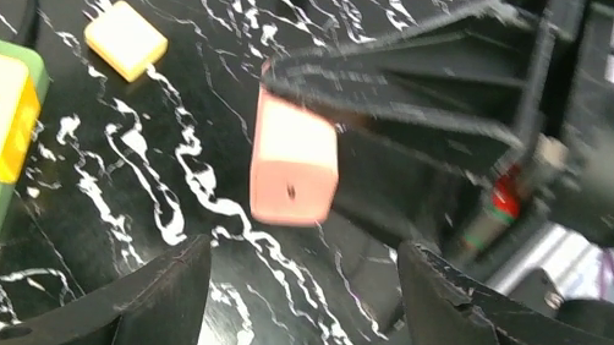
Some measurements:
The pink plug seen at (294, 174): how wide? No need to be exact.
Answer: 3 cm
